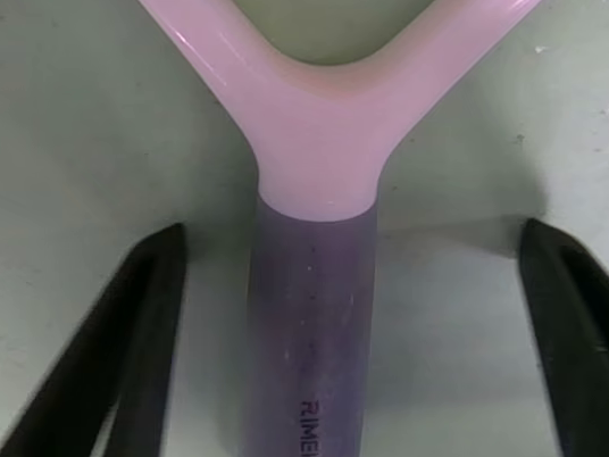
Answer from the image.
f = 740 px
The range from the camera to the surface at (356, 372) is 122 mm.
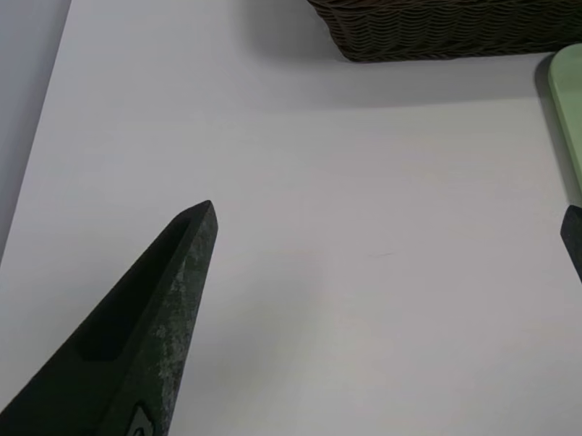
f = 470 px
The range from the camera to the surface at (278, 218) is 351 mm.
